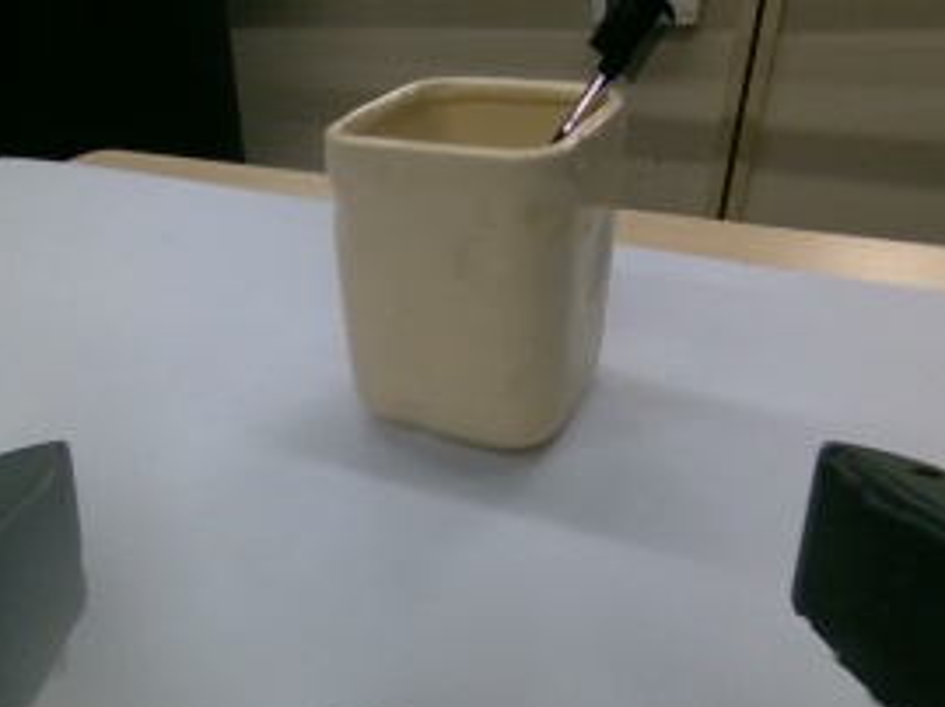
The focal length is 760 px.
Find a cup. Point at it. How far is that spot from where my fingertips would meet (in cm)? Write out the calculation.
Where the fingertips would meet: at (429, 462), depth ≈ 11.2 cm
Cup: at (477, 201), depth ≈ 21.6 cm
Ahead = object depth − fingertip depth = 21.6 − 11.2 = 10.4 cm
Right of the fingertips ≈ 2.2 cm
Down from the fingertips ≈ -6.8 cm
Straight-line distance = √(ahead² + right² + down²) = √(10.4² + 2.2² + (-6.8)²) = 12.6 cm
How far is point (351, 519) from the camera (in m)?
0.25
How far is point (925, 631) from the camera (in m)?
0.07
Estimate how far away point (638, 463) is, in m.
0.26
